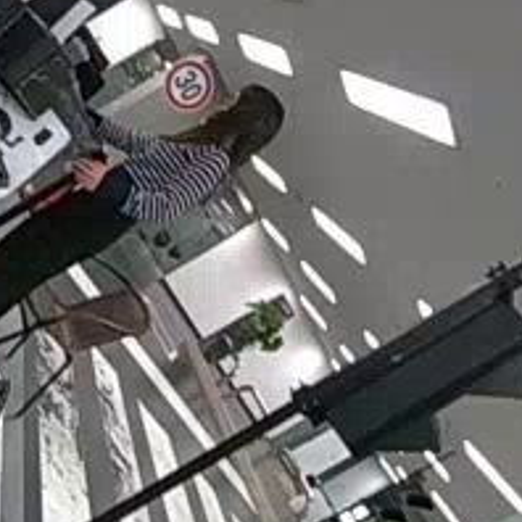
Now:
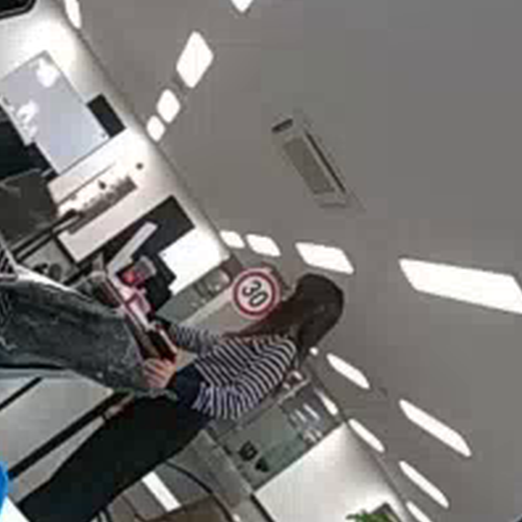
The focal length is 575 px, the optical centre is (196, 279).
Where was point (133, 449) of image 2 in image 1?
[58, 242]
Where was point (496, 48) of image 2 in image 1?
out of view
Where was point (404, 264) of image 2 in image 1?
[344, 76]
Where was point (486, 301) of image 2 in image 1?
[414, 126]
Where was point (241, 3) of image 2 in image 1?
out of view
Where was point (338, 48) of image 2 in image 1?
out of view
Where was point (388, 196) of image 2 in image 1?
out of view
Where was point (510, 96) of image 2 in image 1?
out of view
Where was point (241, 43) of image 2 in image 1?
out of view
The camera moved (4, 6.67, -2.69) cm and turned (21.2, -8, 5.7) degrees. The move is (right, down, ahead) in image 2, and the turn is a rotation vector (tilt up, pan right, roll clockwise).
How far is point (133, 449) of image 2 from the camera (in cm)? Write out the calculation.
Same point in image 1: (58, 242)
Lens distortion: small
Corrected for the turn = (58, 242) rotated by (-21.2, 8, -5.7) degrees = (145, 469)
Shift in y = 469 - 449 = 20 px
Pixels from centre = 469 - 279 = 190 px
Depth = (focal length * move down - pixels from centre * move ahead) / shift = (575 * 6.67 - 190 * (-2.69)) / 20 = (3835.25 - (-511.1)) / 20 = 4346.35 / 20 = 217.3 cm
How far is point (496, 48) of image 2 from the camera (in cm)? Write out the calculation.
Same point in image 1: out of view, so can't triangulate
Estimated depth: about 233.9 cm
